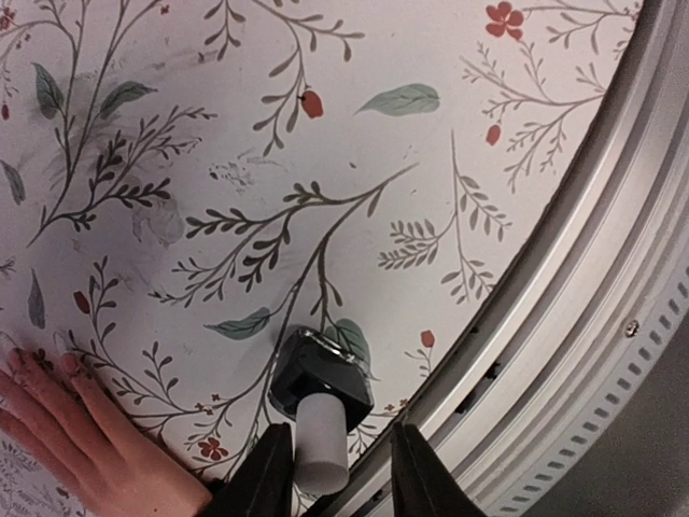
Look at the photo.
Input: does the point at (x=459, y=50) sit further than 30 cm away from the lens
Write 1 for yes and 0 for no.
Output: 0
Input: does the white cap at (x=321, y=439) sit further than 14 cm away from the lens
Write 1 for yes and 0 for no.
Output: 0
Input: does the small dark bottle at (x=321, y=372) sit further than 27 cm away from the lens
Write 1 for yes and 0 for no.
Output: 0
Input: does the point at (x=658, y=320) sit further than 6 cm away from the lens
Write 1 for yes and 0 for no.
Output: 1
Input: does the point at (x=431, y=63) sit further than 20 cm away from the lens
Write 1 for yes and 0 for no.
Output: 0
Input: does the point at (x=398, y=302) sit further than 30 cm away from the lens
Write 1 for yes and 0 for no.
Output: 0
